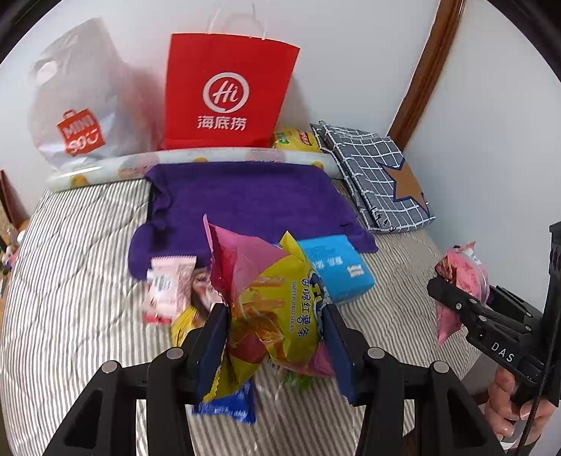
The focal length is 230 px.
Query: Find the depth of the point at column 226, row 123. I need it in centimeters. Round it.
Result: 42
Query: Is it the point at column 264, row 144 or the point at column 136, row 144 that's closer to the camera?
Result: point at column 136, row 144
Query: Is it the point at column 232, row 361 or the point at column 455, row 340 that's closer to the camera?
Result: point at column 232, row 361
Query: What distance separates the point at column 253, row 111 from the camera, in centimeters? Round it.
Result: 41
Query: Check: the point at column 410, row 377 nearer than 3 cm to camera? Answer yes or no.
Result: No
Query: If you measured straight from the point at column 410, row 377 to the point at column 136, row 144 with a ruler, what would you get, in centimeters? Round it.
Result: 49
